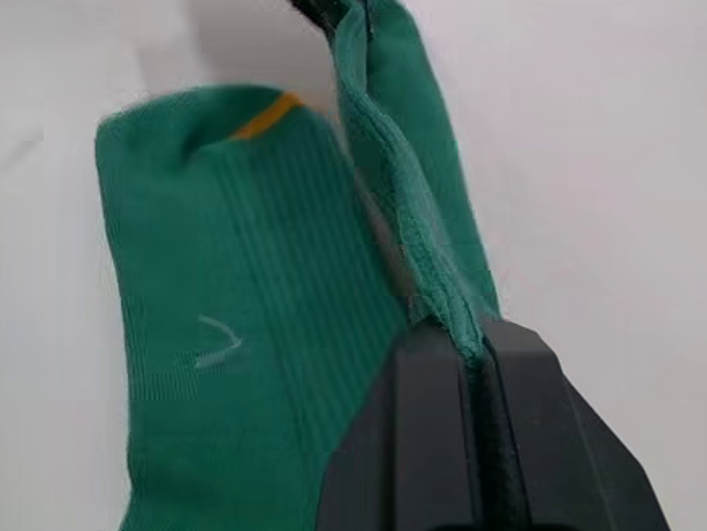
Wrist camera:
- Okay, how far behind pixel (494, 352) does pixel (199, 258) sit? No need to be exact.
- 0.12 meters
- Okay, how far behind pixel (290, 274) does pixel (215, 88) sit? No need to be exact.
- 0.04 meters
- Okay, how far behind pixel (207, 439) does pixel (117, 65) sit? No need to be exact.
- 0.10 meters
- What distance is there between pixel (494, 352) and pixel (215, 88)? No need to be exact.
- 0.18 meters
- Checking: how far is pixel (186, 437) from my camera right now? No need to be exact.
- 0.16 meters
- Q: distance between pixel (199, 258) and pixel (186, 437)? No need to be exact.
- 0.06 meters
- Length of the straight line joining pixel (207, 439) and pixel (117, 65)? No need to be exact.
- 0.17 meters
